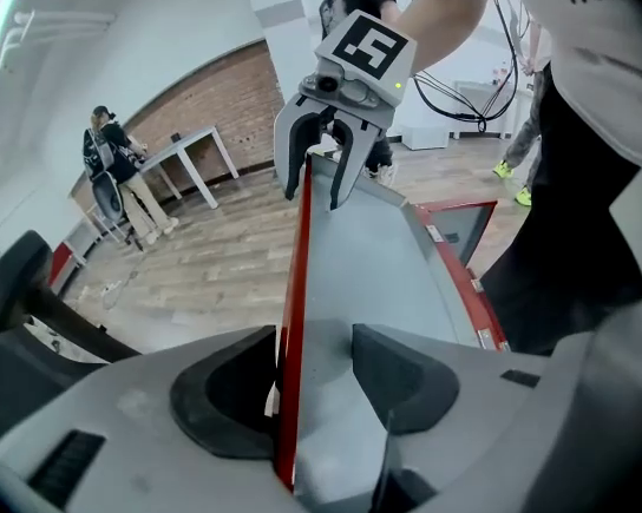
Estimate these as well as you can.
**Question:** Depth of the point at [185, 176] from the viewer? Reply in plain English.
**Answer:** The depth of the point at [185, 176] is 207.4 cm.

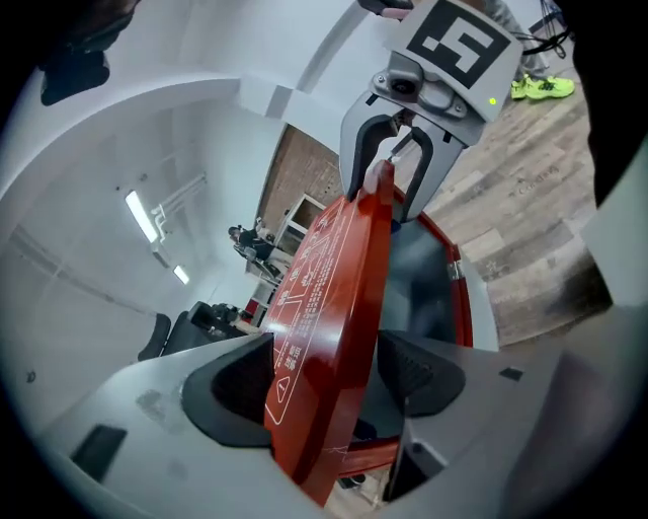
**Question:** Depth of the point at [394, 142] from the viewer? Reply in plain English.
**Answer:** The depth of the point at [394, 142] is 157.8 cm.

